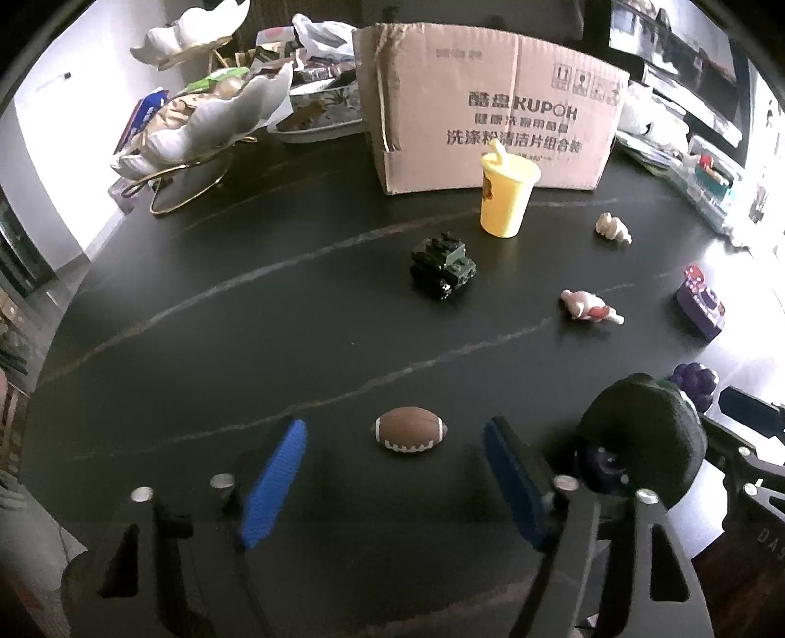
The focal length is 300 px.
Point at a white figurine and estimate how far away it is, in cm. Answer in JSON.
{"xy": [612, 228], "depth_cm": 19.4}
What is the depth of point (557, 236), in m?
0.206
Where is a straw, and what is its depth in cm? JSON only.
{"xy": [497, 153], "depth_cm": 15.6}
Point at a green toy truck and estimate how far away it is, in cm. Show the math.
Location: (444, 265)
Endpoints: (423, 241), (459, 288)
Apparent size = sqrt((459 - 423)^2 + (288 - 241)^2) = 59 px
Real size: about 3.4 cm
Depth = focal length * real size / apparent size = 300 * 3.4 / 59 = 17.3 cm
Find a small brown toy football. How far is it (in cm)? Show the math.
Location: (411, 432)
Endpoints: (374, 430), (447, 430)
Apparent size = 447 - 374 = 73 px
Real size: about 3.1 cm
Depth = focal length * real size / apparent size = 300 * 3.1 / 73 = 12.7 cm
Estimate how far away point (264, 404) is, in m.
0.148
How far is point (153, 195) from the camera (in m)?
0.340
